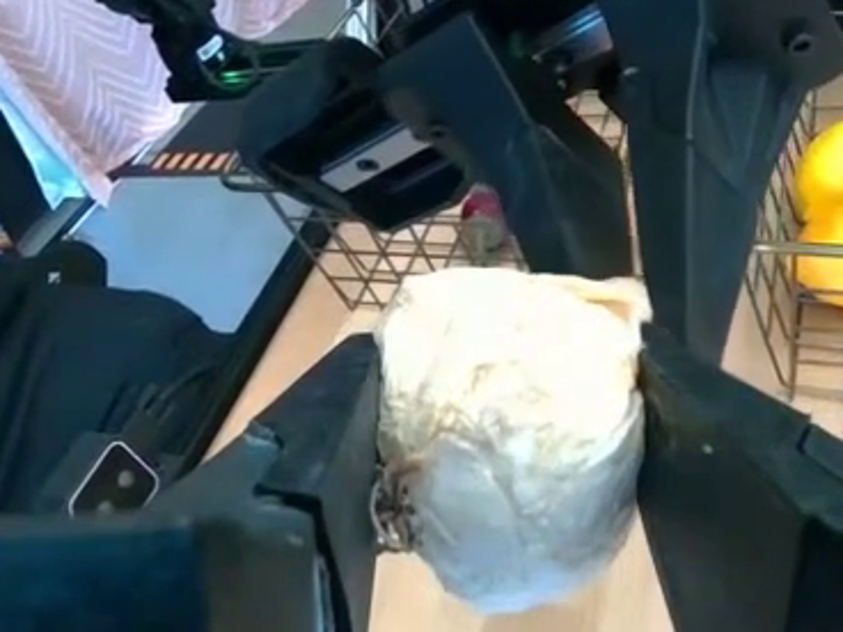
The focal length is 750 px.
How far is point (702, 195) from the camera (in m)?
0.124
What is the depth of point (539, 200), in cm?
13.9
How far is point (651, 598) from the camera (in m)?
0.307
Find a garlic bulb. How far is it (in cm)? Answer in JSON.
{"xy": [509, 346], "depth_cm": 9.3}
